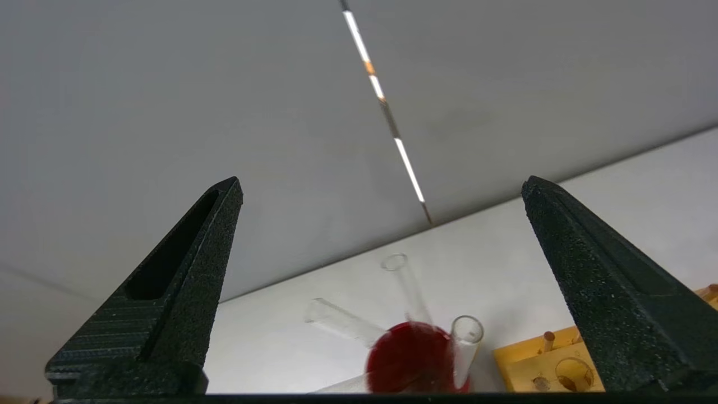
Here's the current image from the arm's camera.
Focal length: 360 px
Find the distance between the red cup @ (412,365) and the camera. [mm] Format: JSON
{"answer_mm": 311}
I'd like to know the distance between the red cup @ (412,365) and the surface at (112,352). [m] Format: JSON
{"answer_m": 0.290}
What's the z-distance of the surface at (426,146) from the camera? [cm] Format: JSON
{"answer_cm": 35.4}
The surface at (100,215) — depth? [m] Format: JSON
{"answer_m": 0.353}
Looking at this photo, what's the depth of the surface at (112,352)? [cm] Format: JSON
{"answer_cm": 6.1}
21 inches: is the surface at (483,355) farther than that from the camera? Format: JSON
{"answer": false}
